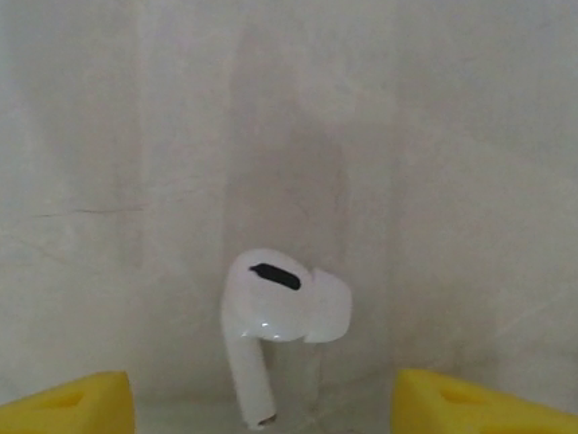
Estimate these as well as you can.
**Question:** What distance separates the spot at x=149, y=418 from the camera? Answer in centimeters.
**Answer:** 10.3 centimeters.

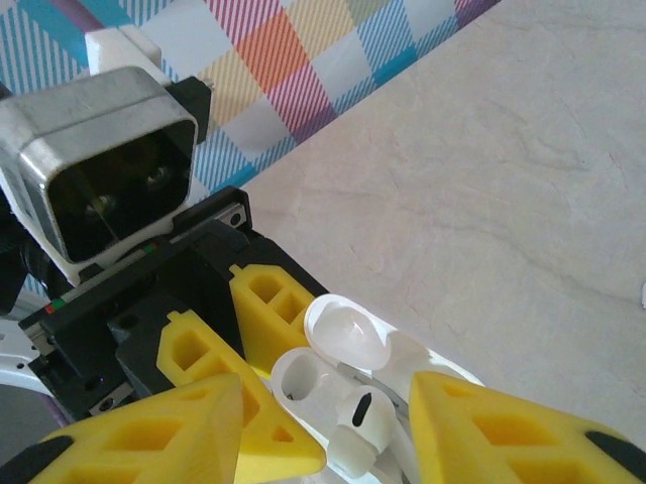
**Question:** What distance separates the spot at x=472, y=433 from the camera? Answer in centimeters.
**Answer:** 6.3 centimeters.

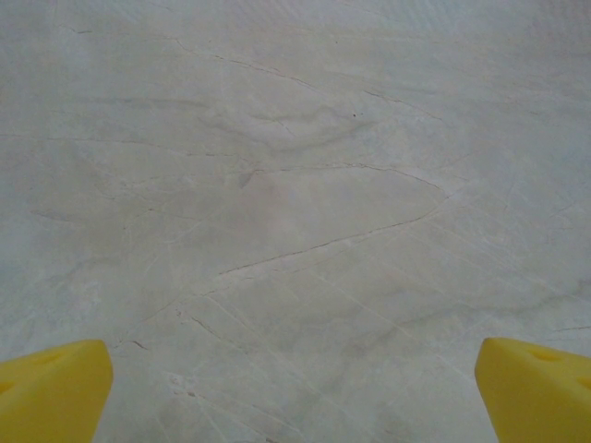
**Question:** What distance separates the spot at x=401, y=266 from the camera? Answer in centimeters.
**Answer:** 15.9 centimeters.

